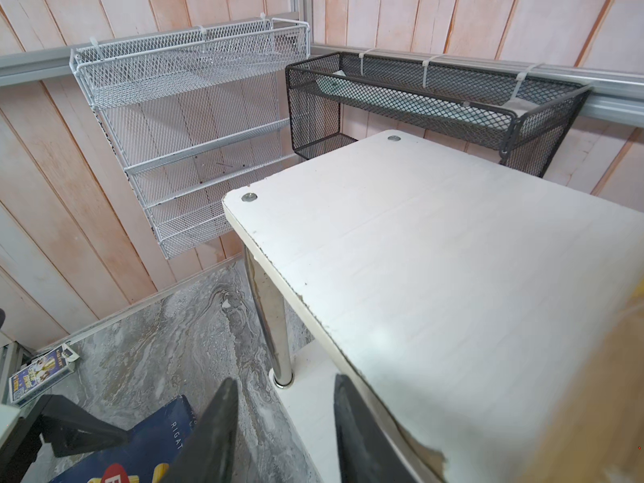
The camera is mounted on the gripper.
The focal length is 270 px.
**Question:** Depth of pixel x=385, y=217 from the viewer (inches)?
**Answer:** Somewhere near 7.3 inches.

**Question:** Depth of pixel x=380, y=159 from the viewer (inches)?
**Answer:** Somewhere near 9.7 inches.

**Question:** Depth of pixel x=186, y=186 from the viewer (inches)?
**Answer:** Somewhere near 20.8 inches.

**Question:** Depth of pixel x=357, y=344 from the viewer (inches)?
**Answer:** Somewhere near 4.7 inches.

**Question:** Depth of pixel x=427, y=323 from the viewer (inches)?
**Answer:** Somewhere near 5.1 inches.

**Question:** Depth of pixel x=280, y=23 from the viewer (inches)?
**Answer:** Somewhere near 18.8 inches.

